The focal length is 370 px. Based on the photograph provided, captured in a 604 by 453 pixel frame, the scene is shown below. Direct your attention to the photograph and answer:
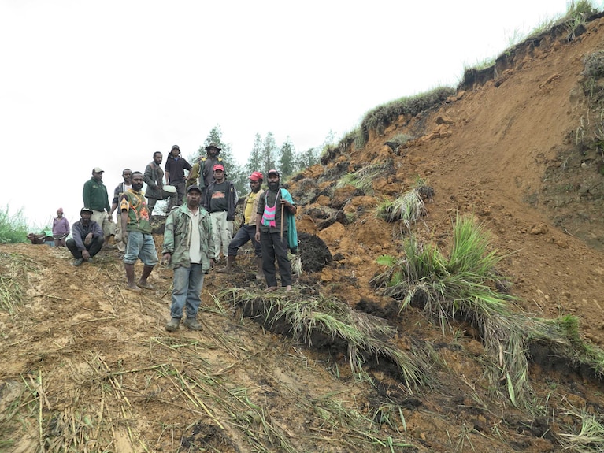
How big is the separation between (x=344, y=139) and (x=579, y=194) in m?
8.20

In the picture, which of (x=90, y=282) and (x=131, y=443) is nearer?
(x=131, y=443)

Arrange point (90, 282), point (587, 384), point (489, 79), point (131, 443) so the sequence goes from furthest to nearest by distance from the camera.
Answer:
point (489, 79)
point (90, 282)
point (587, 384)
point (131, 443)

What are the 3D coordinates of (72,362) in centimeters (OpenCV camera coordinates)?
(-208, 124, 340)

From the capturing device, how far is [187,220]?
14.1 feet

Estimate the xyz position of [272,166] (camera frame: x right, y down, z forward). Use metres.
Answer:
(-2.21, -4.58, 28.33)

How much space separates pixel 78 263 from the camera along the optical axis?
19.5ft

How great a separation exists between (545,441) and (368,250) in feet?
11.9

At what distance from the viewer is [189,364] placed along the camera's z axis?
11.8ft

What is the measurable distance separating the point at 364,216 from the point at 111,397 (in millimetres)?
5304

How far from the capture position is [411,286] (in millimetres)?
4804

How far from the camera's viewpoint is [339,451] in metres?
2.91

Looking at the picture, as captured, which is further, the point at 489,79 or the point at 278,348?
the point at 489,79

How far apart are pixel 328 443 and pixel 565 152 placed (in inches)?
266

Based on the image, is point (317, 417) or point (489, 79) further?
point (489, 79)

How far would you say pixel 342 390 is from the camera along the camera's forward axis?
3.63 meters

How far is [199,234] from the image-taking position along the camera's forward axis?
429 centimetres

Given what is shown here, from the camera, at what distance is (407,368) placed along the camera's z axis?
12.5ft

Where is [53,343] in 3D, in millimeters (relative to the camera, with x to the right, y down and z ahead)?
(-2434, 1148, 3667)

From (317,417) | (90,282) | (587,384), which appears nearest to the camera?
(317,417)

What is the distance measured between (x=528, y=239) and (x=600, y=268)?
996mm

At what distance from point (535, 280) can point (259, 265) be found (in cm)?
410

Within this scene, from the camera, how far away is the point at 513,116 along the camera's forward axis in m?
8.69
